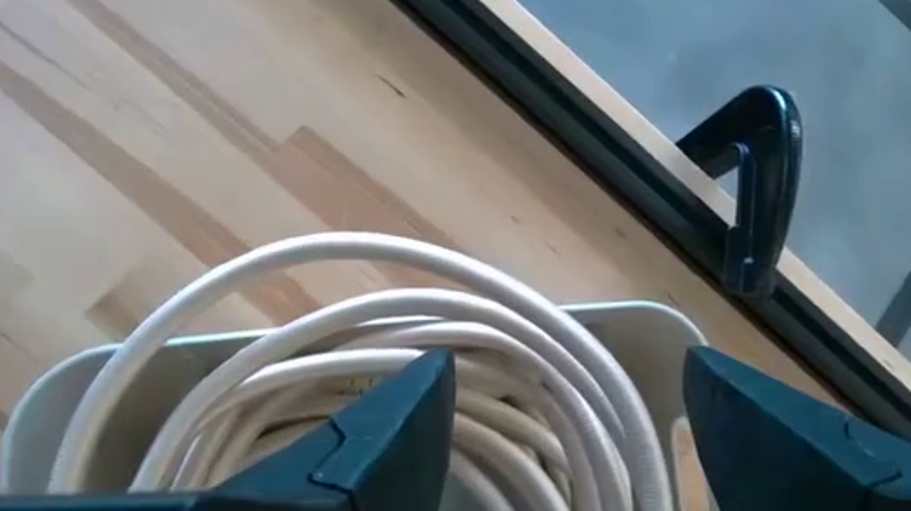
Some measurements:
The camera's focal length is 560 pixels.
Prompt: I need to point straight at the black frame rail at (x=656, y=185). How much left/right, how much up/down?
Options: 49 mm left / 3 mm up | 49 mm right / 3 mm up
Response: 49 mm right / 3 mm up

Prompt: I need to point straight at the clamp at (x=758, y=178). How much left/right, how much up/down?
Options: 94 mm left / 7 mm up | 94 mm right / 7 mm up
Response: 94 mm right / 7 mm up

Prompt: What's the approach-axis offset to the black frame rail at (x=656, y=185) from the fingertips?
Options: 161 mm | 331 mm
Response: 161 mm

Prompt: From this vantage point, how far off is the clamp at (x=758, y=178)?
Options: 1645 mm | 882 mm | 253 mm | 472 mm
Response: 253 mm

